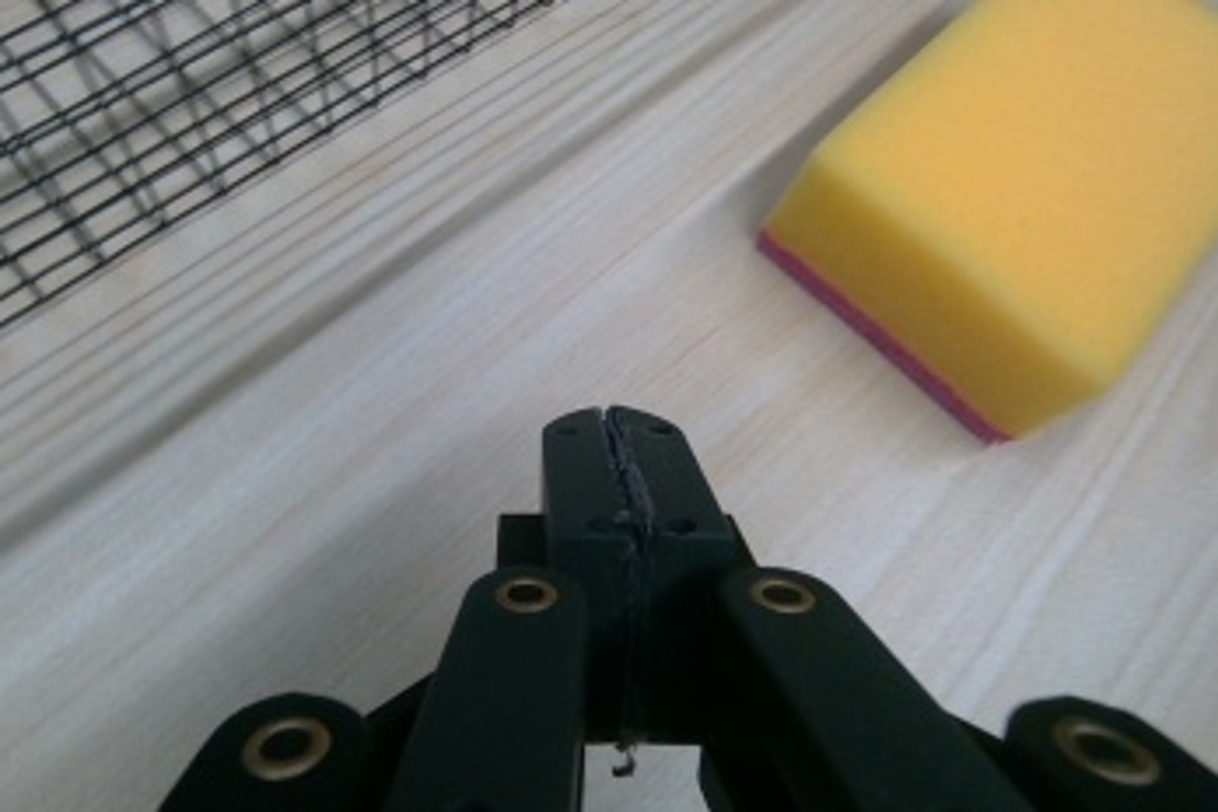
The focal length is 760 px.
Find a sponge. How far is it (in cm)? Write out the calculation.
Pixel: (1037, 194)
Endpoints: (916, 61), (1178, 287)
Apparent span = √((1178 − 916)² + (287 − 61)²) = 346 px
Real span ≈ 6.8 cm
Depth = focal length × real span ÷ apparent span = 760 × 6.8 ÷ 346 = 14.9 cm
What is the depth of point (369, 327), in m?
0.154
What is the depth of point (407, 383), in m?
0.151
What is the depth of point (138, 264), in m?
0.152
